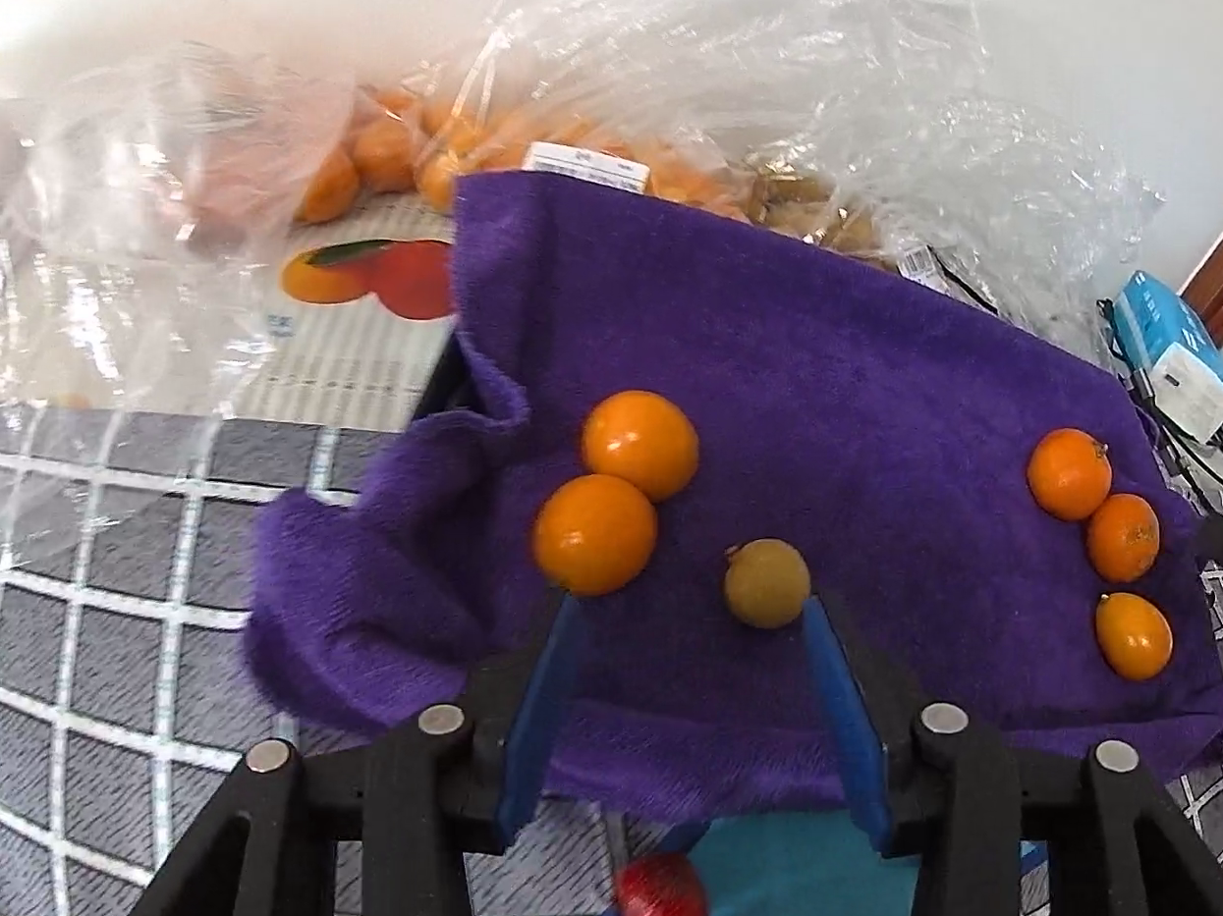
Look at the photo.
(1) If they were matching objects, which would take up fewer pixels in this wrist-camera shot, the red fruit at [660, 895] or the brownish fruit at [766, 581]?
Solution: the brownish fruit
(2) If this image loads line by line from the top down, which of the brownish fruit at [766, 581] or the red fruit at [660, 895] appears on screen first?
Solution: the brownish fruit
